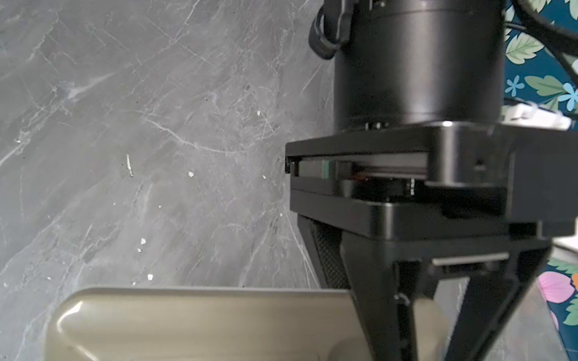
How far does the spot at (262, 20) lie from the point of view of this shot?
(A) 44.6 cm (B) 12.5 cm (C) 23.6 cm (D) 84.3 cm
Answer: (A) 44.6 cm
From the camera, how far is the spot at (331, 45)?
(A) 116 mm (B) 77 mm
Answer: (A) 116 mm
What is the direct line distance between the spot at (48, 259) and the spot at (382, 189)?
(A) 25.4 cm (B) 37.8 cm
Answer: (A) 25.4 cm
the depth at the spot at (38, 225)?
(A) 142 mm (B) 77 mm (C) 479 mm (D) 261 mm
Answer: (D) 261 mm
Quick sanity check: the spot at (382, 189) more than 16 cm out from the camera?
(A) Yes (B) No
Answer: (B) No
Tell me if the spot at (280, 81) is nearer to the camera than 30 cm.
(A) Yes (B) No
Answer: (B) No
